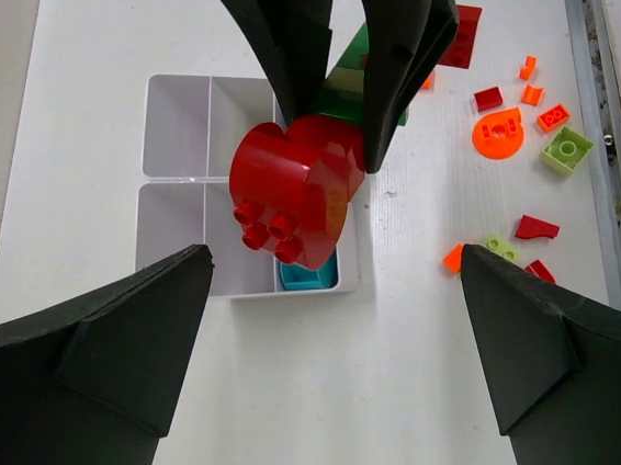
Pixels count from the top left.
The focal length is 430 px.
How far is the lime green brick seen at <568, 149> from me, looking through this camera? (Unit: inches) About 14.9 inches
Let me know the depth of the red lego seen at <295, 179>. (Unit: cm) About 15.2 centimeters
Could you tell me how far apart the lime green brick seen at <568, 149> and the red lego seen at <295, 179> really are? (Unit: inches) About 12.4 inches
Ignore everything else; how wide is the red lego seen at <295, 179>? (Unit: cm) About 5.1 centimeters
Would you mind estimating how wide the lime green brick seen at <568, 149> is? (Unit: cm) About 3.1 centimeters
